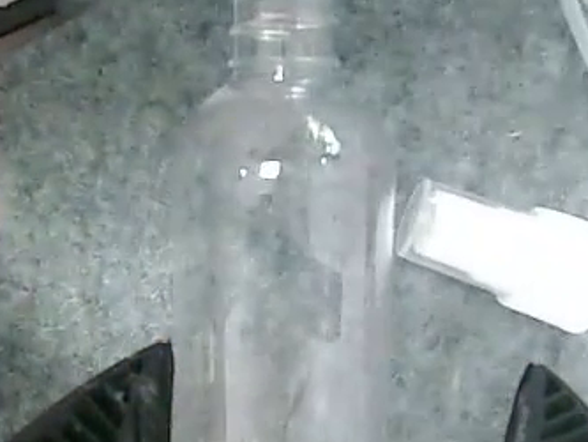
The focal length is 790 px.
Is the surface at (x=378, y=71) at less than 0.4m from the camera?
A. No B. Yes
B
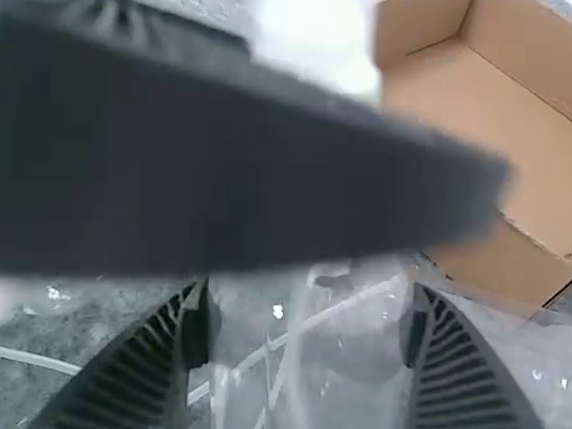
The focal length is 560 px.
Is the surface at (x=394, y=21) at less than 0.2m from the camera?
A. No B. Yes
A
